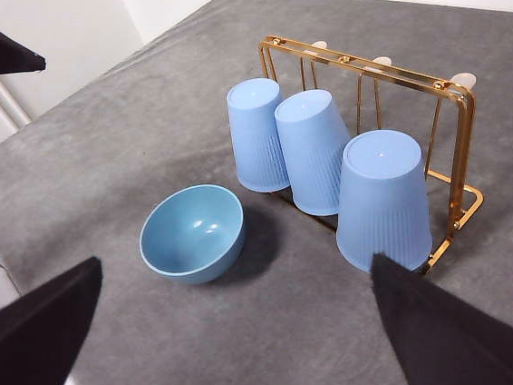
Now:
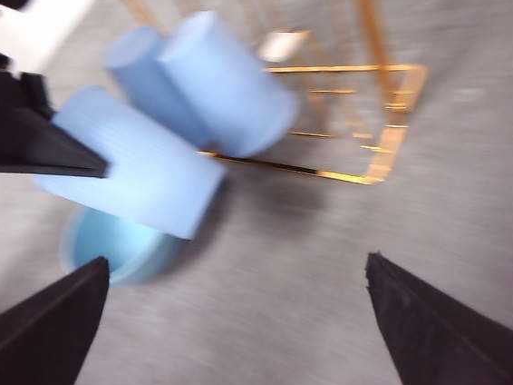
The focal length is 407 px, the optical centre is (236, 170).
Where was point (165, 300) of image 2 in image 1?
[206, 306]
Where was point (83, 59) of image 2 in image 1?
[184, 61]
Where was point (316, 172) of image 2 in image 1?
hidden
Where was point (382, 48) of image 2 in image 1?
[463, 180]
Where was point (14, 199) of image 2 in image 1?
[91, 164]
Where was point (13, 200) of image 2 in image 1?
[90, 164]
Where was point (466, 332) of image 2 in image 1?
on the gripper
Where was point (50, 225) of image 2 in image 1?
[119, 201]
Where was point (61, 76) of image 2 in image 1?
[159, 68]
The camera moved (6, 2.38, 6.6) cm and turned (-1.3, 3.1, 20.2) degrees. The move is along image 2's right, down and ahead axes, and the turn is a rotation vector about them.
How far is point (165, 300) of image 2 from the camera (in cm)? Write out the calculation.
Match in image 1: (206, 306)
Lens distortion: small
Without the rotation = (206, 306) rotated by (1.3, -3.1, -20.2) degrees = (232, 302)
Disparity in x = 232 − 165 = 67 px
Pixels from centre = 232 − 236 = -4 px
Depth = (focal length × move right − pixels from centre × move ahead) / disparity = (407 × 6 − (-4) × 6.6) / 67 = (2442 − (-26.4)) / 67 = 2468.4 / 67 = 36.8 cm
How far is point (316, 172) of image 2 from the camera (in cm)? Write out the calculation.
Match in image 1: hidden, so can't triangulate
Estimated depth ≈ 36.7 cm
